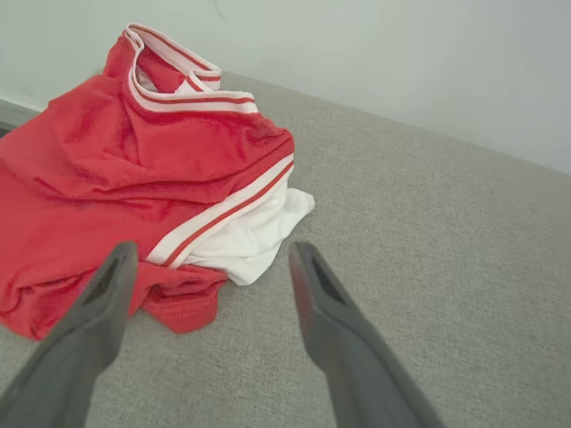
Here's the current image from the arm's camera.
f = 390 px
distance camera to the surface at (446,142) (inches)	16.3
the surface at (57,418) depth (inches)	2.3
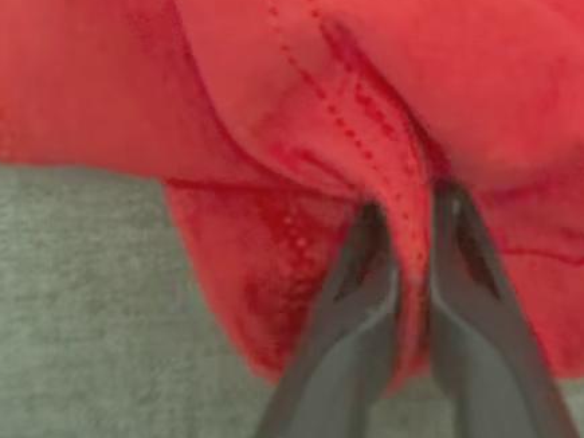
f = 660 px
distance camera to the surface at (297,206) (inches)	3.7
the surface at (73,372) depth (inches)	3.7
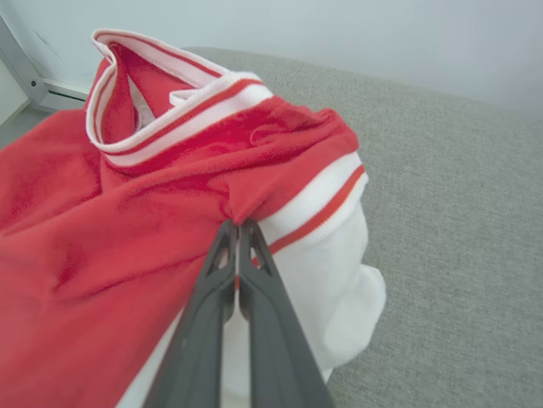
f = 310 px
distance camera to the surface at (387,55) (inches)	15.7
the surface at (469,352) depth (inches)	6.1
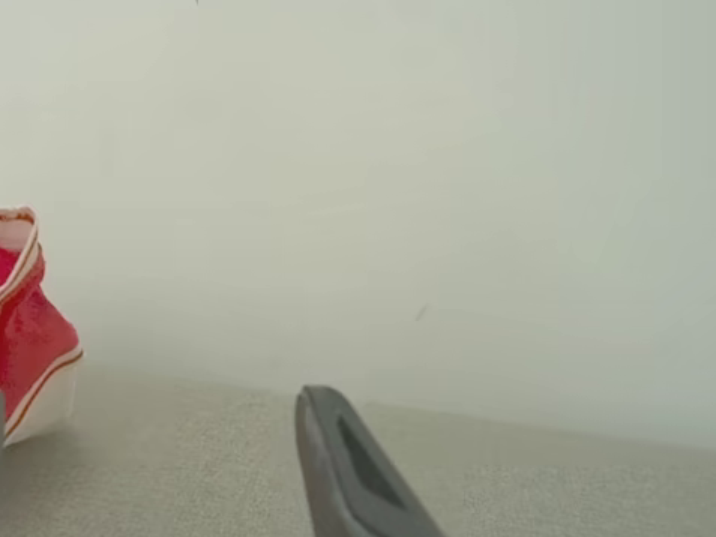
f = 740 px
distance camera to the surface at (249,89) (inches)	22.1
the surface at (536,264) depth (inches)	23.0
